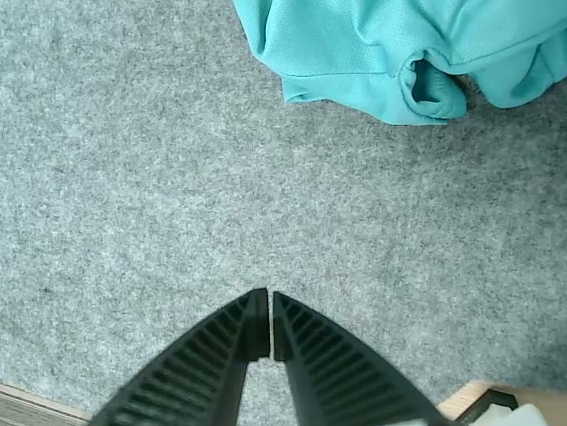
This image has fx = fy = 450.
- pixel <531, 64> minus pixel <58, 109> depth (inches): -3.4
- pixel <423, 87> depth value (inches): 8.1
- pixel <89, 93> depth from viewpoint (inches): 11.1
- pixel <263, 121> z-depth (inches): 10.0
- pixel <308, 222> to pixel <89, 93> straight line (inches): 6.2
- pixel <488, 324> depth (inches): 9.0
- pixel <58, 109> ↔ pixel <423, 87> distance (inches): 8.7
